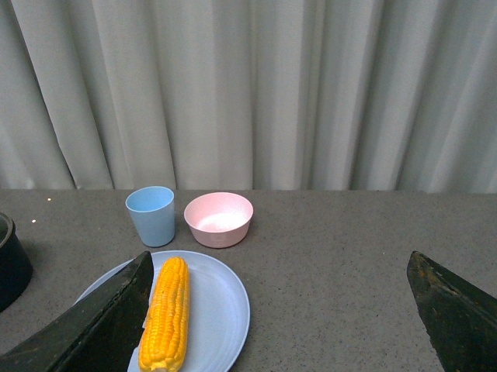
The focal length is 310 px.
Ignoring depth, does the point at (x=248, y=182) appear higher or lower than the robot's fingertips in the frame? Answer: The point at (x=248, y=182) is higher in the frame.
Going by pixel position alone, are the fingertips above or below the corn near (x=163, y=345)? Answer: The fingertips appear above the corn near (x=163, y=345) in the image.
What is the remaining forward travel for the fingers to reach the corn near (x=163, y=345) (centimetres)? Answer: The corn near (x=163, y=345) is 11.7 centimetres ahead.
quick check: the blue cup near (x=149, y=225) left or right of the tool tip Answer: Left, judging by the image.
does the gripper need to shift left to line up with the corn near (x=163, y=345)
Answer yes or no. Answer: Yes.
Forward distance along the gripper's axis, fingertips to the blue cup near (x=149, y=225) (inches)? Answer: The blue cup near (x=149, y=225) is 12.7 inches ahead.
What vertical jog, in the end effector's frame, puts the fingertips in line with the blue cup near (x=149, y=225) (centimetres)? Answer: Go 22.7 centimetres down.
